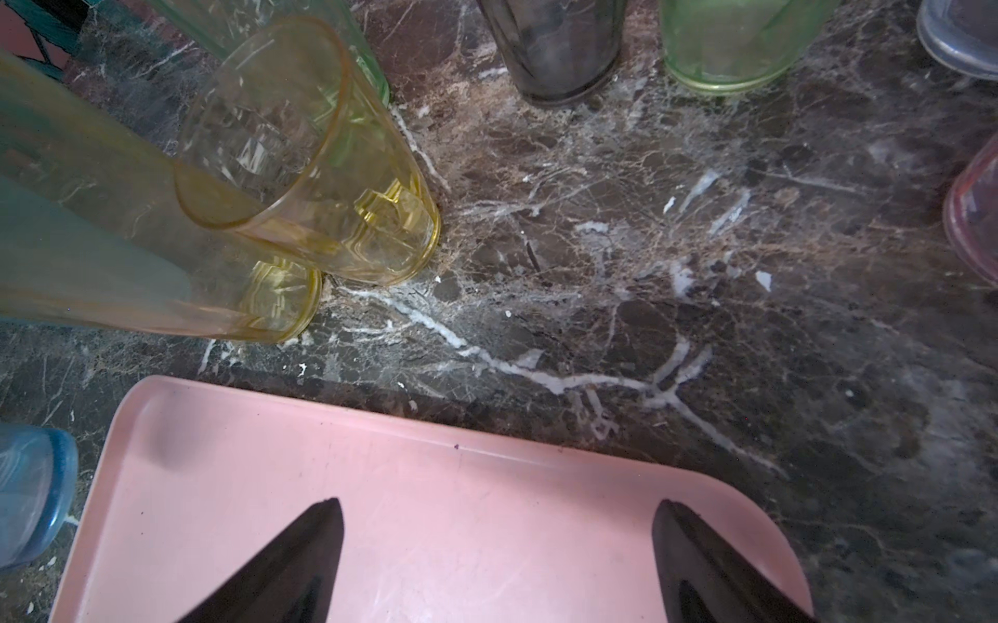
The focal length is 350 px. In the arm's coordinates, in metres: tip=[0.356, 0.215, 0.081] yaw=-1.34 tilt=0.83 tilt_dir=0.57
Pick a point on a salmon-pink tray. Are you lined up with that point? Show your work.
Salmon-pink tray: pixel (497, 528)
Spot straight below the gripper: (541, 490)
Gap right in the image ≈ -0.021 m
Gap up in the image ≈ -0.015 m
Image right, in the arm's axes = (cos(yaw), sin(yaw)) = (cos(-1.34), sin(-1.34)) = (0.229, -0.973)
Image up, in the arm's axes = (-sin(yaw), cos(yaw)) = (0.973, 0.229)
Move = gap right × image right + gap up × image up = -0.021 × (0.229, -0.973) + (-0.015) × (0.973, 0.229) = (-0.019, 0.017) m
Goal = tip + move = (0.356, 0.215) + (-0.019, 0.017) = (0.337, 0.232) m
Distance to move = √((-0.019)² + 0.017²) = 0.025 m
Lined up (within 0.02 m)? 0.025 ≥ 0.02, so no
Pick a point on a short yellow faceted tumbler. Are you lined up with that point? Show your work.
Short yellow faceted tumbler: pixel (289, 131)
Spot straight below the gripper: (541, 490)
Gap right in the image ≈ -0.097 m
Gap up in the image ≈ 0.150 m
Image right, in the arm's axes = (cos(yaw), sin(yaw)) = (cos(-1.34), sin(-1.34)) = (0.229, -0.973)
Image up, in the arm's axes = (-sin(yaw), cos(yaw)) = (0.973, 0.229)
Move = gap right × image right + gap up × image up = -0.097 × (0.229, -0.973) + 0.150 × (0.973, 0.229) = (0.124, 0.129) m
Goal = tip + move = (0.356, 0.215) + (0.124, 0.129) = (0.480, 0.344) m
Distance to move = √(0.124² + 0.129²) = 0.179 m
Lined up (within 0.02 m)? 0.179 ≥ 0.02, so no
